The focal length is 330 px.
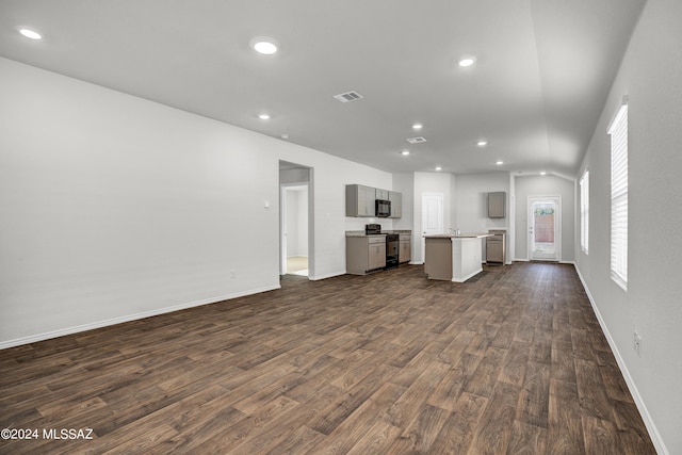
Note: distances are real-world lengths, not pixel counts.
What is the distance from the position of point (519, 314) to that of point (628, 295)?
1855 mm

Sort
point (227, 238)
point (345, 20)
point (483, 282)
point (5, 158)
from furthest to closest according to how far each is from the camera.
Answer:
1. point (483, 282)
2. point (227, 238)
3. point (5, 158)
4. point (345, 20)

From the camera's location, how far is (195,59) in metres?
3.17

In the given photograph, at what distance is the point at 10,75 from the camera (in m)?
3.19

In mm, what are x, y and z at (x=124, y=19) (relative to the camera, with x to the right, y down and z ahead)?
(-1666, -1596, 2562)

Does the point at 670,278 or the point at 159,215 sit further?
the point at 159,215

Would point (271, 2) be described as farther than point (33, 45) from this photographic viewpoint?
No

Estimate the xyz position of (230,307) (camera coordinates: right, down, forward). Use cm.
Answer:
(-156, 113, 470)

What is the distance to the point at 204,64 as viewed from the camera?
10.7 feet

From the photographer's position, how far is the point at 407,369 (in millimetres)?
2670

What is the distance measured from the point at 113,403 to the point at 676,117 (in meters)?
3.52

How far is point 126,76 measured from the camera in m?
3.53

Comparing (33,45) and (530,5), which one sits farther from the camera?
(33,45)

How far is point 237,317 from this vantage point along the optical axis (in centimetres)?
421

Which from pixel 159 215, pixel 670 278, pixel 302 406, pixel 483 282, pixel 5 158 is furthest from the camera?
pixel 483 282

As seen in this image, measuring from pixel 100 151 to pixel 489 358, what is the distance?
15.0 feet

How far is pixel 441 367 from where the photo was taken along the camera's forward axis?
107 inches

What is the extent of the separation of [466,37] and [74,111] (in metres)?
4.01

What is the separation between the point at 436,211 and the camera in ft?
33.5

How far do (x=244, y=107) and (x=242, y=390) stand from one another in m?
3.50

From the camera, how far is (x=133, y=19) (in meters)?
2.56

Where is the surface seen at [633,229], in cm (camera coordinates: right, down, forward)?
(202, 1, 230)

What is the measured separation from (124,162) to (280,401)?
11.2 feet
